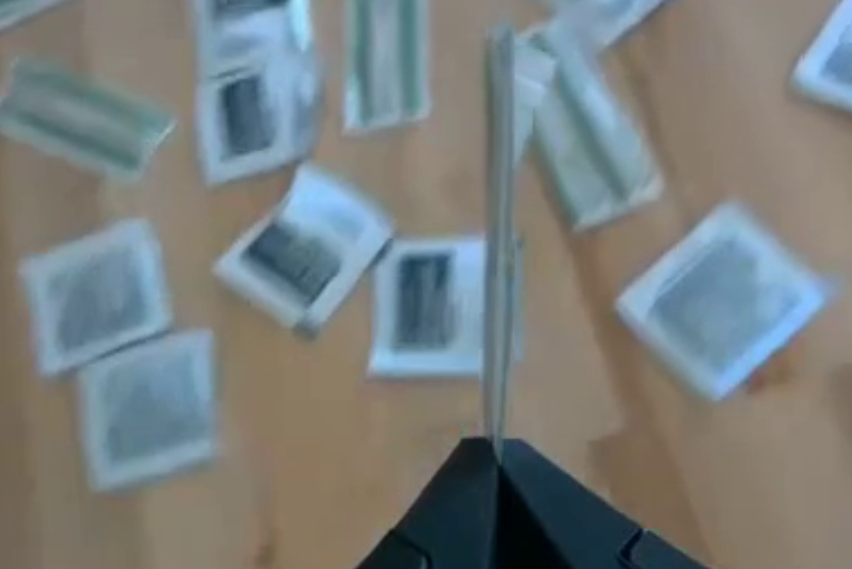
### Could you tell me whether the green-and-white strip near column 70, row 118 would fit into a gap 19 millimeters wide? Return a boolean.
False

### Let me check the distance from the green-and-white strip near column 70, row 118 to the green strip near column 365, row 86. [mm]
133

